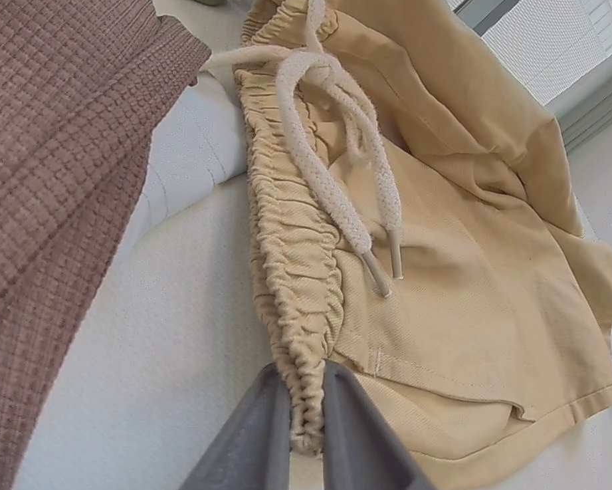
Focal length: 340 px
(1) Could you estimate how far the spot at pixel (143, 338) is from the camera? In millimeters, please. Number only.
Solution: 76
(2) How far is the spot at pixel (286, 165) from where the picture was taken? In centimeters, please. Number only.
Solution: 10.3
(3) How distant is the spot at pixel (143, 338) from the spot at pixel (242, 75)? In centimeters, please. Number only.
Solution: 9.4
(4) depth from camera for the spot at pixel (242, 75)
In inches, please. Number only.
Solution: 4.5
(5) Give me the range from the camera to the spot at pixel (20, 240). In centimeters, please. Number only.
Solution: 4.6
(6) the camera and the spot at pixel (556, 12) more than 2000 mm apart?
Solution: No
